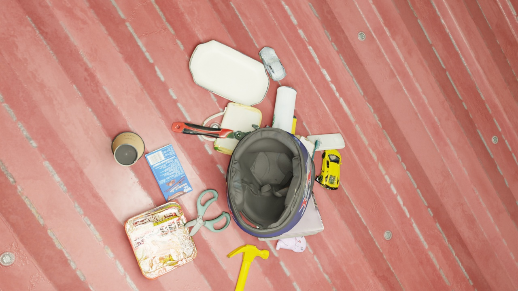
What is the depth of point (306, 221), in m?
1.137
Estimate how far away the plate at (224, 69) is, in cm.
119.3
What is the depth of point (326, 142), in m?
1.276
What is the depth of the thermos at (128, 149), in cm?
103.2
